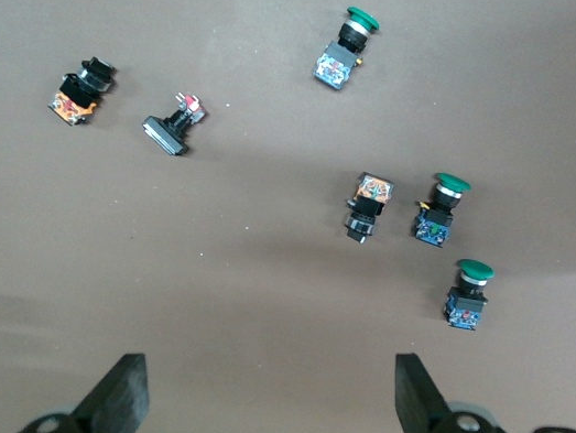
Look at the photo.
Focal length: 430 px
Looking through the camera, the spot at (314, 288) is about 533mm away.
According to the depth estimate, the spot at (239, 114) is 485mm from the camera.
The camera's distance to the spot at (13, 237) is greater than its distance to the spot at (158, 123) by 81mm.
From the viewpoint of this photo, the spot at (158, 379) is 586mm away.
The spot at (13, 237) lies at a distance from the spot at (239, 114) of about 333mm.
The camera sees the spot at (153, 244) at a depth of 534mm.
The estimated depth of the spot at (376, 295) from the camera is 530mm.
